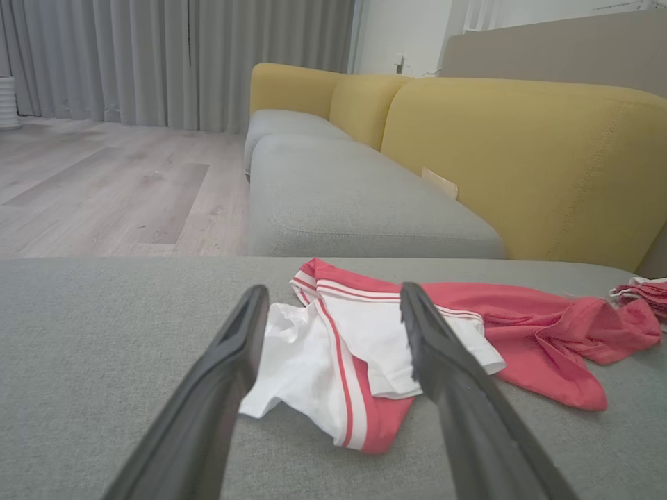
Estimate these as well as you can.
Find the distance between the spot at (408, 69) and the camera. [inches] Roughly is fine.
82 inches
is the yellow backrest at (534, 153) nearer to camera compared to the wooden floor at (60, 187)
yes
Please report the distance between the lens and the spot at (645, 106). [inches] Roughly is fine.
25 inches
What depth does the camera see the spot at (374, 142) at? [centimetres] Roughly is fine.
172 centimetres
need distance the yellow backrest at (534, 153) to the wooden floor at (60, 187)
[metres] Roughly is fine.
1.91 metres
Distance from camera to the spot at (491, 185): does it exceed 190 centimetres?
no
